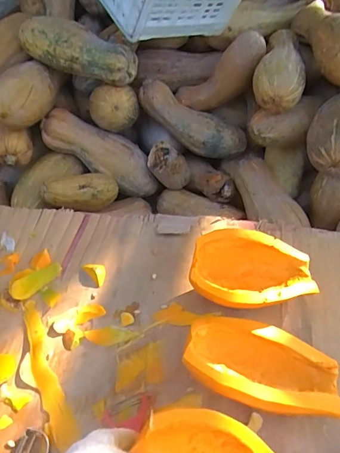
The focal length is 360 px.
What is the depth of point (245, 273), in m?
0.543
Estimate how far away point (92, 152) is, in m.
0.963
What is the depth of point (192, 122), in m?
0.968
